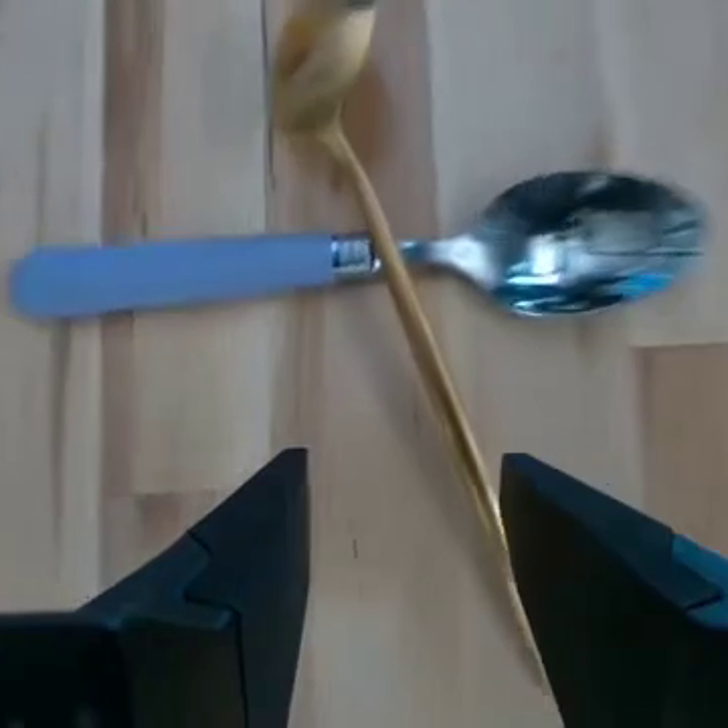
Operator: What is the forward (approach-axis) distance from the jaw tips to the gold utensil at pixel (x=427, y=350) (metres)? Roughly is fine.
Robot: Around 0.05 metres.
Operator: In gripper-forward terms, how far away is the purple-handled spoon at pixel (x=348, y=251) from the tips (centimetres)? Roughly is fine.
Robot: Around 6 centimetres.
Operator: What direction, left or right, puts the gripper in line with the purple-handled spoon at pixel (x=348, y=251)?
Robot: Left.
